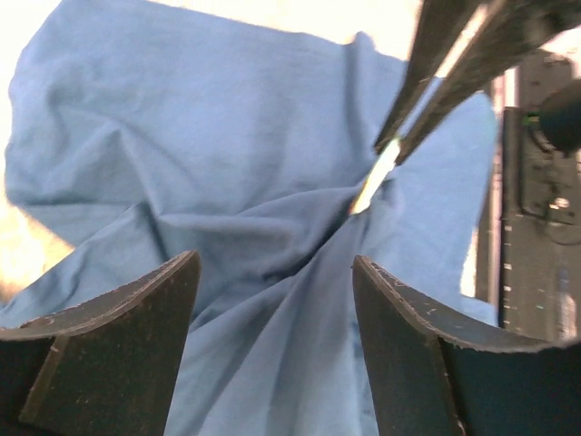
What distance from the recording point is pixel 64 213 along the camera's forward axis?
254 mm

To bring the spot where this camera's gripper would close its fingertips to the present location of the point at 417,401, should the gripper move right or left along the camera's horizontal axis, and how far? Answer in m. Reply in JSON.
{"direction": "right", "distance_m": 0.033}

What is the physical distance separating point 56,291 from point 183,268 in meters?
0.171

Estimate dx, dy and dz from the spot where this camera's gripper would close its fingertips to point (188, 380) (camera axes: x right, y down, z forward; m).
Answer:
(-0.065, 0.094, 0.098)

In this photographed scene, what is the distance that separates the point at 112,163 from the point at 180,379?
0.166 m

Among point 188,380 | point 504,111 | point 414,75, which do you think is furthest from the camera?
point 504,111

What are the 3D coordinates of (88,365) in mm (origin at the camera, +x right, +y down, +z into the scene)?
(-39, 29, 69)

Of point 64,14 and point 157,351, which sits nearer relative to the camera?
point 157,351

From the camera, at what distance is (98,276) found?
25.1 cm

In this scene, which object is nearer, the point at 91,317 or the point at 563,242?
the point at 91,317

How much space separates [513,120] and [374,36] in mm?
171

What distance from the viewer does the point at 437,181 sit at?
331mm

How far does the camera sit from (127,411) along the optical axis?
8.6 cm

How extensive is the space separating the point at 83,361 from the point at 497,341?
0.078 metres

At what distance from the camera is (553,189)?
353mm

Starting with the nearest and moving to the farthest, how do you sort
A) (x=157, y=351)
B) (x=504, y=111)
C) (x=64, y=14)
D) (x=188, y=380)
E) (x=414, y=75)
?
(x=157, y=351)
(x=414, y=75)
(x=188, y=380)
(x=64, y=14)
(x=504, y=111)

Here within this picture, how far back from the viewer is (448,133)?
0.347 meters

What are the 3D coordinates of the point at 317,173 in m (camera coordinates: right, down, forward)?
(0.024, -0.040, 0.305)

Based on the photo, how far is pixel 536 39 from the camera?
0.099 metres

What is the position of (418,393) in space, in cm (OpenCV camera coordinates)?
(2.7, 3.6, 7.4)

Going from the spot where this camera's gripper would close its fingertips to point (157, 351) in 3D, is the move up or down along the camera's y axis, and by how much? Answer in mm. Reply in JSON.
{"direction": "down", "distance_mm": 21}

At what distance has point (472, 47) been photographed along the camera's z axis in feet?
0.357

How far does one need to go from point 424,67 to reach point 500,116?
0.318 metres

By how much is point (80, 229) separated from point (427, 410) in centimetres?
26.0

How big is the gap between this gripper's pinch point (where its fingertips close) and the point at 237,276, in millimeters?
128

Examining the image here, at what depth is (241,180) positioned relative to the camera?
0.291 m

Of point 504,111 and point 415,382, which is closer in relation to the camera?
point 415,382
